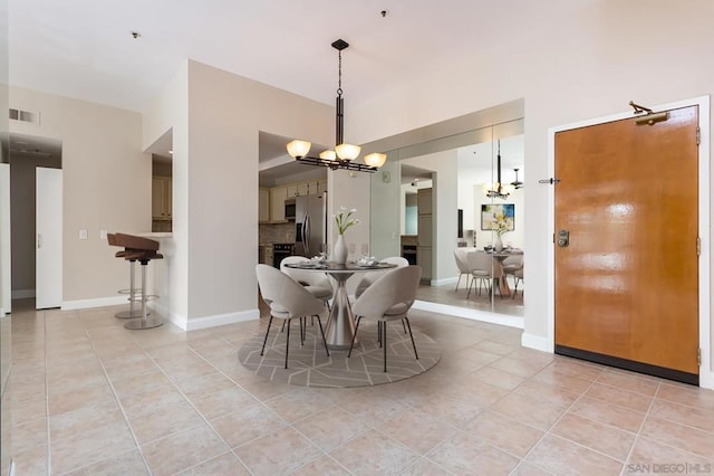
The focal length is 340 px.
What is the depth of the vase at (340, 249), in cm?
333.6
